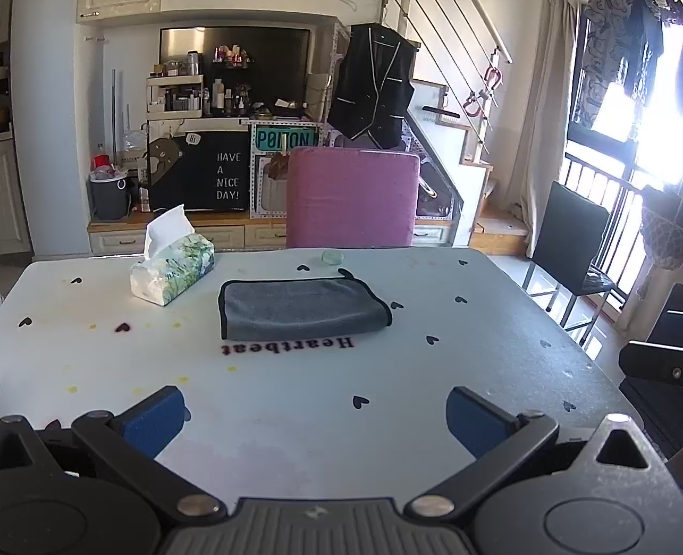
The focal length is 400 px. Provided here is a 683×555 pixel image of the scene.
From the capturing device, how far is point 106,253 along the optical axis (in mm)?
2110

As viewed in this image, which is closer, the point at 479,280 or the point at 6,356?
the point at 6,356

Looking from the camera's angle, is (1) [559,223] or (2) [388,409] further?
(1) [559,223]

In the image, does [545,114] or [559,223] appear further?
[545,114]

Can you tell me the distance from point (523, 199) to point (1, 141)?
3.732m

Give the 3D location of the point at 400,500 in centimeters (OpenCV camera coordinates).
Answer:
(7.4, 26.1, 41.2)

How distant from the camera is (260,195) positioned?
2238 mm

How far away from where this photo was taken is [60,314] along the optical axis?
1.974 ft

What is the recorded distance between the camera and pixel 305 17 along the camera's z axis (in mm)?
1889

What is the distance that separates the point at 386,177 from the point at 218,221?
3.276 feet

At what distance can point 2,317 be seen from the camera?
0.558 metres

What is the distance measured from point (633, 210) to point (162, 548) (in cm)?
304.5

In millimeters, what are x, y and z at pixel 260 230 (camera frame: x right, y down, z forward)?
(-484, -280, 2330)

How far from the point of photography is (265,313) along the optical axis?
2.248ft

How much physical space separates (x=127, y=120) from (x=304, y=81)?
118.4 centimetres

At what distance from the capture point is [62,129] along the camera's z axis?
166.6cm

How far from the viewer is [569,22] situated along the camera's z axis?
2213 millimetres

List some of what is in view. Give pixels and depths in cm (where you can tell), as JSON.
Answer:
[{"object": "pink chair", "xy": [352, 197], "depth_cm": 211.3}, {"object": "white table", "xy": [263, 388], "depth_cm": 54.4}, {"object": "grey towel", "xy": [303, 309], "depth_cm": 71.1}, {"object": "black chair", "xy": [574, 250], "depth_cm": 170.6}, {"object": "small glass disc", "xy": [332, 258]}, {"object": "tissue box", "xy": [173, 271], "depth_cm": 67.5}]
